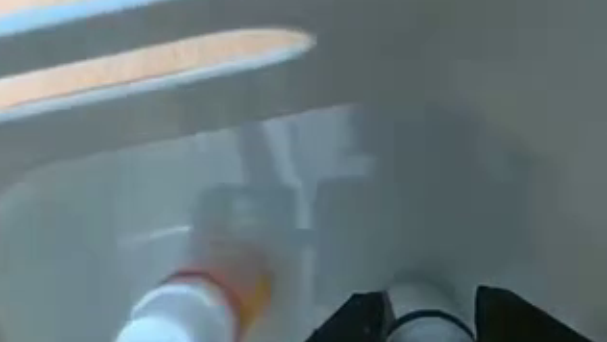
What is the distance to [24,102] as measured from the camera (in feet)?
0.456

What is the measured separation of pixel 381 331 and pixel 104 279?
76 millimetres

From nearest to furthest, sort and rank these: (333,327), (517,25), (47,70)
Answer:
(333,327)
(517,25)
(47,70)

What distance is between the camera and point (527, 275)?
0.120 metres

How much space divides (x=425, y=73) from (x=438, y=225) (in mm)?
30

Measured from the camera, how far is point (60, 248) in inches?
5.59

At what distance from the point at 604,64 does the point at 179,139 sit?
0.087 metres

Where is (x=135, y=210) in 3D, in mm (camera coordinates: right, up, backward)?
(-36, -9, -138)

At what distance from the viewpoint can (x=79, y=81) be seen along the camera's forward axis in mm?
136

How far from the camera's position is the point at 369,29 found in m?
0.117

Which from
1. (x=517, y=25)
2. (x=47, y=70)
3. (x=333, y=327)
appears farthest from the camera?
(x=47, y=70)

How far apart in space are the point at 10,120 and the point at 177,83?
39mm

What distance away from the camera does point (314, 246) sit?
129mm

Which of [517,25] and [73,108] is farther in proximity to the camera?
[73,108]

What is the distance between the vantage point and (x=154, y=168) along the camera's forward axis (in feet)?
0.447

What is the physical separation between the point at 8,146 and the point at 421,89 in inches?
3.48

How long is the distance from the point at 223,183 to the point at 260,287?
2.3 cm

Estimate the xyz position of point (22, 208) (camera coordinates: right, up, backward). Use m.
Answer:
(-0.061, -0.008, -0.142)

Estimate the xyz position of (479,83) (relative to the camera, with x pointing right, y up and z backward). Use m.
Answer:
(0.034, 0.017, -0.119)

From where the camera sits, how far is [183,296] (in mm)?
98

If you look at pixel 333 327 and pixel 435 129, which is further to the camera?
pixel 435 129

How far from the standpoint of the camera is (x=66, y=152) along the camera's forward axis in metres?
0.139
